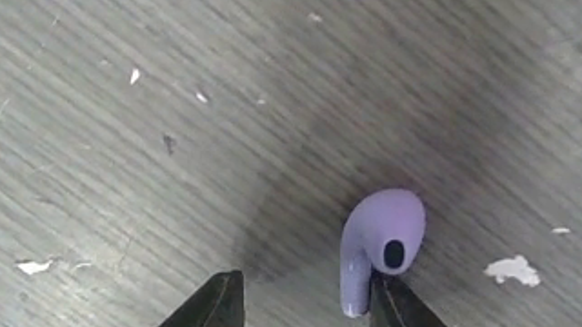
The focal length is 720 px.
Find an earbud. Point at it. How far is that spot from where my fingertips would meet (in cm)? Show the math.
Where the fingertips would meet: pixel (305, 288), depth ≈ 14.9 cm
Earbud: pixel (384, 229), depth ≈ 13.2 cm
Forward = object depth - fingertip depth = 13.2 - 14.9 = -1.7 cm
Right of the fingertips ≈ 1.5 cm
Down from the fingertips ≈ -1.3 cm
Total distance = sqrt(forward^2 + right^2 + down^2) = sqrt((-1.7)^2 + 1.5^2 + (-1.3)^2) = 2.6 cm
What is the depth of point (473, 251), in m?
0.141
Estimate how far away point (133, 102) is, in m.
0.137
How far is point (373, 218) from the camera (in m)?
0.133
